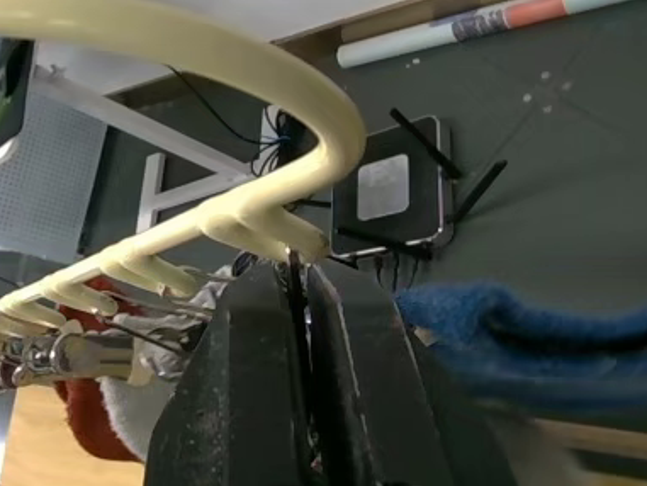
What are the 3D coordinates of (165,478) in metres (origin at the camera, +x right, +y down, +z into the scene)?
(-0.015, 0.023, 0.064)

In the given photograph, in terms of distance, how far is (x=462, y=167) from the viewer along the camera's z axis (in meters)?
1.145

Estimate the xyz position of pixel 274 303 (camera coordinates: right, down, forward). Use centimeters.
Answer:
(-0.6, 0.7, 8.3)

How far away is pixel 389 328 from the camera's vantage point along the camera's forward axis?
0.260ft

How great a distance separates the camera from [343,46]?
54.13 inches

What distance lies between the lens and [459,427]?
0.069 meters

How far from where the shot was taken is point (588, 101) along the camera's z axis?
3.440 ft

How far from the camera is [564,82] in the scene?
1.078 m

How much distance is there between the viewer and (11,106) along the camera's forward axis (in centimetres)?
96.8

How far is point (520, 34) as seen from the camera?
114.6 cm

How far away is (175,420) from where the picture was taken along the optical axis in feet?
0.226
